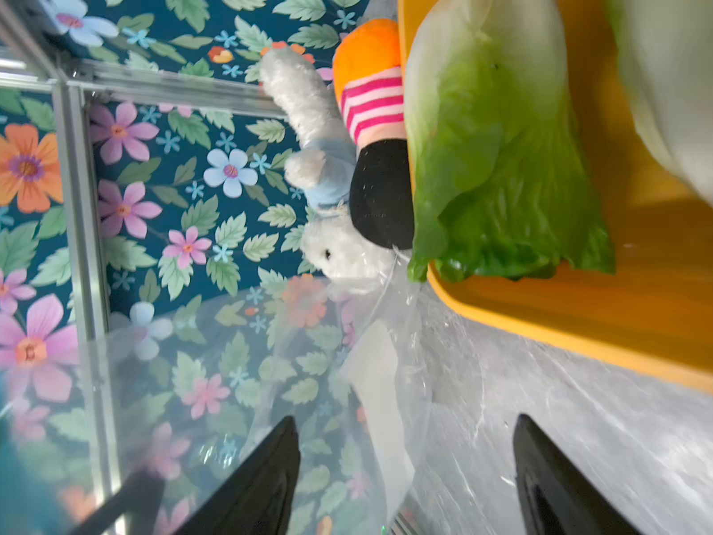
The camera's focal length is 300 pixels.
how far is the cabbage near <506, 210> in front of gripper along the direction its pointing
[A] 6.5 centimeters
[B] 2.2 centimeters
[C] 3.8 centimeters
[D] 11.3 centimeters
[A] 6.5 centimeters
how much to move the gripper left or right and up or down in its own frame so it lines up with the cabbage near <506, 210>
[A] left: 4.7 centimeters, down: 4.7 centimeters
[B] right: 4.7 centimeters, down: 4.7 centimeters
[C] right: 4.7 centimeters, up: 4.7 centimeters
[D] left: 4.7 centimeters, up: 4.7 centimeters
[C] right: 4.7 centimeters, up: 4.7 centimeters
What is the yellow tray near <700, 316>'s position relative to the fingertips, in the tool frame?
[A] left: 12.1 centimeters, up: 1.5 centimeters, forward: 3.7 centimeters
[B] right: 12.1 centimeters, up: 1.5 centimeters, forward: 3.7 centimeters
[B] right: 12.1 centimeters, up: 1.5 centimeters, forward: 3.7 centimeters
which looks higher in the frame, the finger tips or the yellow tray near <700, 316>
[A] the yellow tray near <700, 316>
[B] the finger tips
[A] the yellow tray near <700, 316>
